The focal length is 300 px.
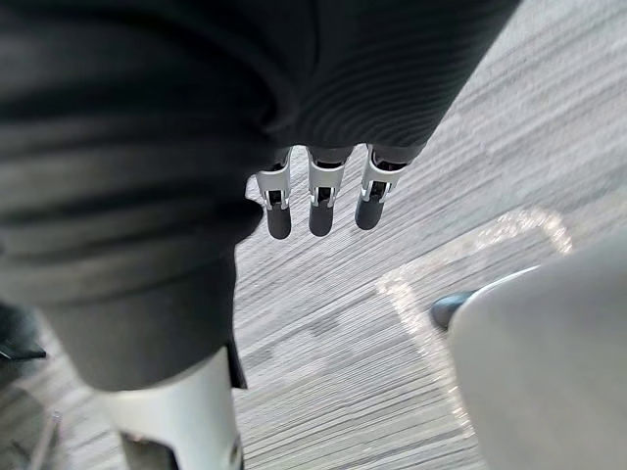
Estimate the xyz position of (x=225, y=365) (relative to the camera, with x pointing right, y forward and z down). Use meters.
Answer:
(-0.018, 0.069, 0.028)

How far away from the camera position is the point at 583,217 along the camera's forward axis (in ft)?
1.47

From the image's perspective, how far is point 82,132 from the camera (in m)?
0.04

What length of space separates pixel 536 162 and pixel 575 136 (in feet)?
0.21

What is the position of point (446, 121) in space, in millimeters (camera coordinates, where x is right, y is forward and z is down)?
(245, 515, -218)

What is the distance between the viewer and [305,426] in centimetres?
63.4

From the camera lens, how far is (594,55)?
17.28 inches

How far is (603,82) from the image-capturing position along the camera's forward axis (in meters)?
0.44

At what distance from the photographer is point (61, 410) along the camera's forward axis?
3.167 feet

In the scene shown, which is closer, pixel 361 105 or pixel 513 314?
pixel 361 105

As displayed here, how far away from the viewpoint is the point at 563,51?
0.45 meters

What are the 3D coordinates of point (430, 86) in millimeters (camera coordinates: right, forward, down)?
(26, 60, -33)

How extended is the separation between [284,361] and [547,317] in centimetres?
53.8

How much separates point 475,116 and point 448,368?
437mm

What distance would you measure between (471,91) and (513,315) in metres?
0.44

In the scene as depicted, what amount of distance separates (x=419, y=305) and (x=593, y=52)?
480mm

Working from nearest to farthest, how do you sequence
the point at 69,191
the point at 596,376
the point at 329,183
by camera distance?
the point at 69,191 → the point at 329,183 → the point at 596,376

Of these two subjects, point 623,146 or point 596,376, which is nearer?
point 596,376

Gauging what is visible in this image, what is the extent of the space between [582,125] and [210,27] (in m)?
0.62

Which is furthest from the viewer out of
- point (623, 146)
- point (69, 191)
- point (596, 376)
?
point (623, 146)

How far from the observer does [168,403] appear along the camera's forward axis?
6.0 centimetres

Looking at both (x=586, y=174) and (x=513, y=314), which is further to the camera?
(x=586, y=174)

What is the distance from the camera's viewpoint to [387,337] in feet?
1.84
